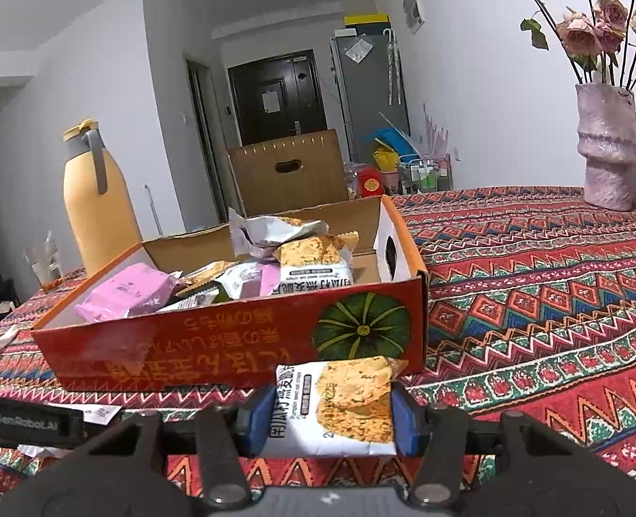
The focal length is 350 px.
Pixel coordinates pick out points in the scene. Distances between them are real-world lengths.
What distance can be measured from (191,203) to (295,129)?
2250 millimetres

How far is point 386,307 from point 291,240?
3.59 inches

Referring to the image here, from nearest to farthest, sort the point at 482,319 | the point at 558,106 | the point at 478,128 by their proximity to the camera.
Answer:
the point at 482,319
the point at 558,106
the point at 478,128

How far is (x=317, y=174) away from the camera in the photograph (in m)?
1.212

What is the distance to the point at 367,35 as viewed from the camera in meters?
2.598

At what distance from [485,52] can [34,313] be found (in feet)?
5.407

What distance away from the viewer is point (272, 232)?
0.822 ft

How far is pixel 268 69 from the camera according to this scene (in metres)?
4.319

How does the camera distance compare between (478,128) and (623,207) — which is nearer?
(623,207)

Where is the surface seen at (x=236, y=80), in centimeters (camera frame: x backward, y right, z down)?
(-438.0, -115.0, -254.7)

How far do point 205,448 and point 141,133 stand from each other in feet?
9.977

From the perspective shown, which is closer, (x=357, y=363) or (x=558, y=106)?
(x=357, y=363)

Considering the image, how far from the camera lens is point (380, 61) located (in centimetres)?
267.6

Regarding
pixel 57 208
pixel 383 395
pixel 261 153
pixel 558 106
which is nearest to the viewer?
pixel 383 395

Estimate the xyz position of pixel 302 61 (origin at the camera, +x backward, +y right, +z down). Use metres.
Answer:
(-4.282, -0.231, -2.757)

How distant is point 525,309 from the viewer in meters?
0.249

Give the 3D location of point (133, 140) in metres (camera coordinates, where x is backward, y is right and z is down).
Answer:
(-2.524, -1.534, -1.036)

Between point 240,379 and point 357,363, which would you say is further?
point 240,379

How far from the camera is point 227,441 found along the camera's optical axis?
2.82 inches

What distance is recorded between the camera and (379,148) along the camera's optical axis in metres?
2.775

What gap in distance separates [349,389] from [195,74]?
411.7 cm

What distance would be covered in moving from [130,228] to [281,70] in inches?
177.62

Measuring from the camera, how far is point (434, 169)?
1835 millimetres
